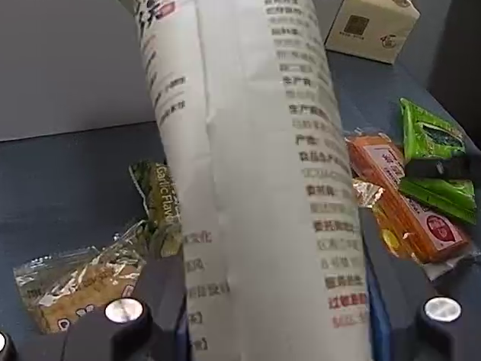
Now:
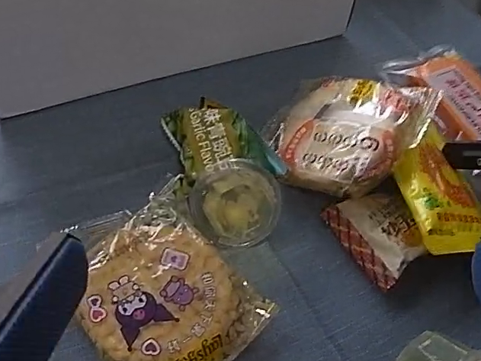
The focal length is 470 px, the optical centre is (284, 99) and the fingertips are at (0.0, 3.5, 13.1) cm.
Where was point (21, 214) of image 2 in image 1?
out of view
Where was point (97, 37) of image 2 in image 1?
[79, 84]
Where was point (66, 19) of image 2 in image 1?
[54, 66]
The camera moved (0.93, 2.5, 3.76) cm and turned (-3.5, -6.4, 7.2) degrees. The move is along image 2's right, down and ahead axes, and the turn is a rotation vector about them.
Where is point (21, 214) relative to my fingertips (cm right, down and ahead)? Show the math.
Match in image 1: out of view, so can't triangulate
Depth by eye ≈ 22.7 cm
Right of the camera ≈ -14.6 cm
Down from the camera ≈ 6.4 cm
From the fingertips = (right, down, depth) - fingertips = (-14.6, 6.4, 22.7) - (0.0, 3.5, 13.1) = (-14.6, 2.9, 9.6) cm
Between the fingers? no
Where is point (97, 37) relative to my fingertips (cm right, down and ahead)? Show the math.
Match in image 1: (79, 84)
Lens distortion: too large to triangulate
Depth by eye ≈ 27.5 cm
Right of the camera ≈ -11.7 cm
Down from the camera ≈ -3.9 cm
From the fingertips = (right, down, depth) - fingertips = (-11.7, -3.9, 27.5) - (0.0, 3.5, 13.1) = (-11.7, -7.4, 14.4) cm
Between the fingers? no
